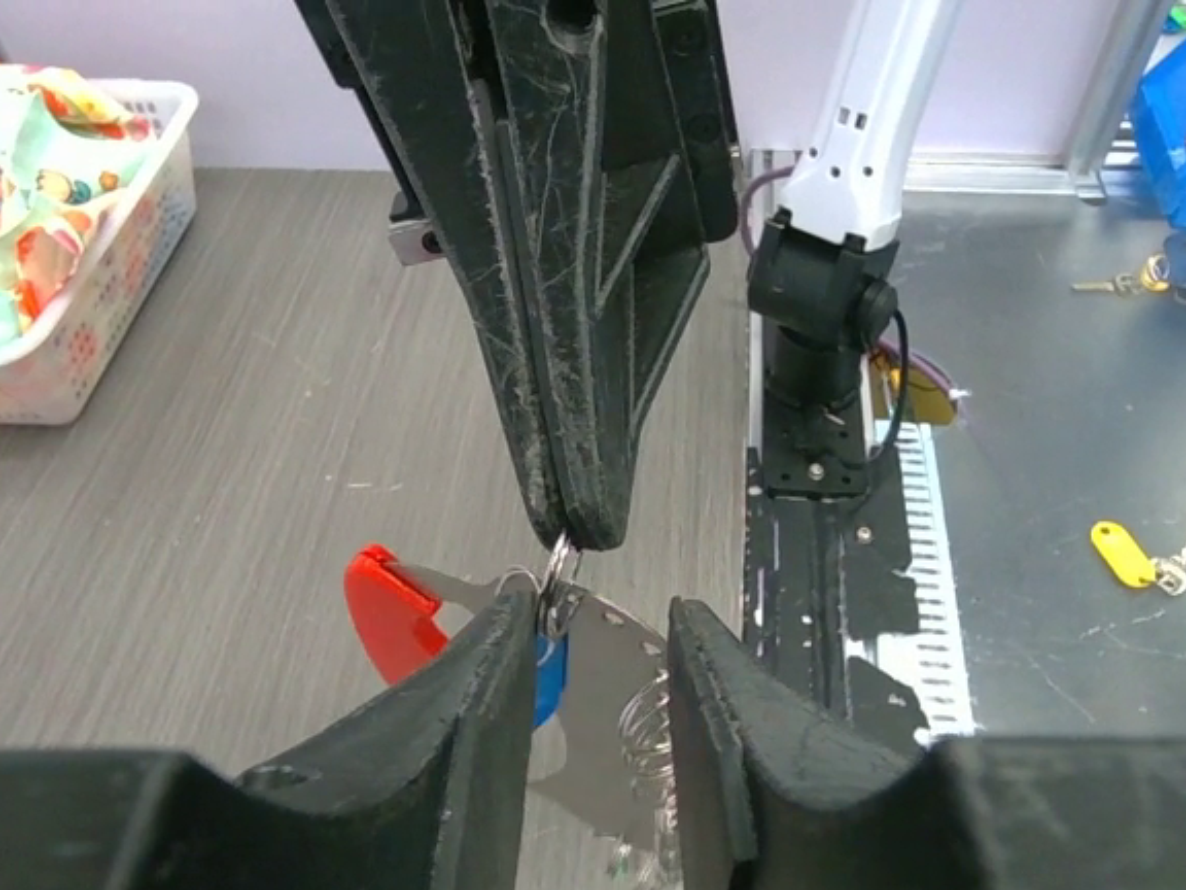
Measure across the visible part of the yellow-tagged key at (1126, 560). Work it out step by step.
Actual size ≈ 4.8 cm
Opposite edges: (1098, 522), (1146, 586)
Apparent size = √((1146 − 1098)² + (586 − 522)²) = 80 px
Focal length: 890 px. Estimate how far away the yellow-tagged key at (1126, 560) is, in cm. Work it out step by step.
Distance from the camera = focal length × actual size ÷ apparent size = 890 × 4.8 ÷ 80 = 53.4 cm
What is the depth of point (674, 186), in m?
0.176
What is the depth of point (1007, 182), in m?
0.791
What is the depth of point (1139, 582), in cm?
53.8
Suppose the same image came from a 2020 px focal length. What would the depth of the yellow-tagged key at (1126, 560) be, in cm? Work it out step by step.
Distance from the camera = focal length × actual size ÷ apparent size = 2020 × 4.8 ÷ 80 = 121.2 cm
